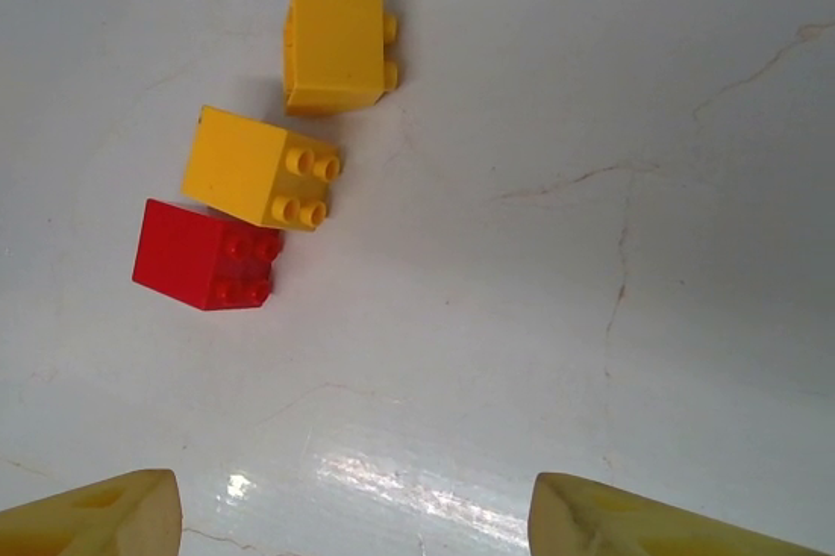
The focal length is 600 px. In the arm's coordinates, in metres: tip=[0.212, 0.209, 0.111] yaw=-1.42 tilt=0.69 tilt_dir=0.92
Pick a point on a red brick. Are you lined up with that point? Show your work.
Red brick: at (206, 259)
Spot straight below the gripper: (517, 402)
Gap right in the picture ≈ -0.095 m
Gap up in the picture ≈ 0.044 m
Picture right, in the arm's axes = (cos(yaw), sin(yaw)) = (cos(-1.42), sin(-1.42)) = (0.150, -0.989)
Picture up, in the arm's axes = (-sin(yaw), cos(yaw)) = (0.989, 0.150)
Move = gap right × picture right + gap up × picture up = -0.095 × (0.150, -0.989) + 0.044 × (0.989, 0.150) = (0.029, 0.101) m
Target = tip + move = (0.212, 0.209) + (0.029, 0.101) = (0.241, 0.310) m
Length of the move = √(0.029² + 0.101²) = 0.105 m
Lined up (within 0.02 m)? 0.105 ≥ 0.02, so no
